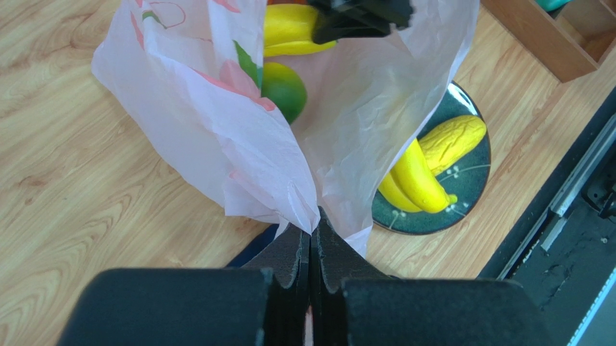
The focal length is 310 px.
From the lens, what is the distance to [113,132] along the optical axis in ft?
1.14

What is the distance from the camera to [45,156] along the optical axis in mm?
333

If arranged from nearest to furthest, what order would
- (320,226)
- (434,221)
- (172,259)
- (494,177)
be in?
(320,226) < (172,259) < (434,221) < (494,177)

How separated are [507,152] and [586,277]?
0.21 m

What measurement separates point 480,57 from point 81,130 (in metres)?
0.52

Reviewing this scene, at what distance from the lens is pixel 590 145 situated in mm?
466

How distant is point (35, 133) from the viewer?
13.15 inches

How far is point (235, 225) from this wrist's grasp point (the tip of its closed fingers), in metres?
0.23

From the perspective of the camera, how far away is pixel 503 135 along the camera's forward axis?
1.437ft

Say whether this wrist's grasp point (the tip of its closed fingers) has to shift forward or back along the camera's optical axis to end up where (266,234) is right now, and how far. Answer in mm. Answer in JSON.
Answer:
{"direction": "forward", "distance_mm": 206}

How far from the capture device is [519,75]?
1.489 ft

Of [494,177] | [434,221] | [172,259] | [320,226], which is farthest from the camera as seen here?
[494,177]

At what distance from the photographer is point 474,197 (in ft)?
1.29

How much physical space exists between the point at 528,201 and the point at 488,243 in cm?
8.8

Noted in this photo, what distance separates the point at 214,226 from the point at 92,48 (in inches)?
9.74

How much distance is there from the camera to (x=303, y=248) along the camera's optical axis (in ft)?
0.32

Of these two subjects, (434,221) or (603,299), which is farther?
(603,299)

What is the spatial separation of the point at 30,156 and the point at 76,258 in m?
0.12

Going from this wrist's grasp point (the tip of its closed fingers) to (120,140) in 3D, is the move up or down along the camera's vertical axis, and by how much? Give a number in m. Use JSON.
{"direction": "up", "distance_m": 0.059}

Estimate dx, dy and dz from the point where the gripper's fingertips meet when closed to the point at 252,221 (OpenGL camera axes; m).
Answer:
(-0.069, -0.035, -0.216)

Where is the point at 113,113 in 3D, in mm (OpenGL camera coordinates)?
(-225, 70, -350)

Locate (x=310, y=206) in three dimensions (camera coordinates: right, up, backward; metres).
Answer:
(-0.001, -0.011, -0.115)

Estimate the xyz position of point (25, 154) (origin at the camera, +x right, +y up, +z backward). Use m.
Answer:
(-0.306, 0.023, -0.330)

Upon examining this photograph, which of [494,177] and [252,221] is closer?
[252,221]

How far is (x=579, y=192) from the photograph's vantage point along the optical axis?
17.72 inches

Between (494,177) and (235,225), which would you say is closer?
(235,225)
